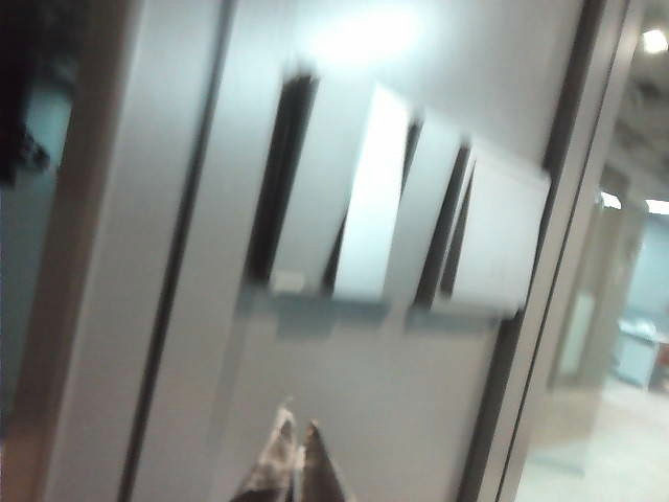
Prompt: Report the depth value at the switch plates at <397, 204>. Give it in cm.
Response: approximately 20.7 cm

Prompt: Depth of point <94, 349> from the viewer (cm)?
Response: approximately 14.1 cm

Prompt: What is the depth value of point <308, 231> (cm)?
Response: approximately 18.1 cm

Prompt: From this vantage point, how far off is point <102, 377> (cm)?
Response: approximately 14.3 cm

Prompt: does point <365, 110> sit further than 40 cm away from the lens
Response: no

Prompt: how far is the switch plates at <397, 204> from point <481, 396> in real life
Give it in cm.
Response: approximately 15.5 cm

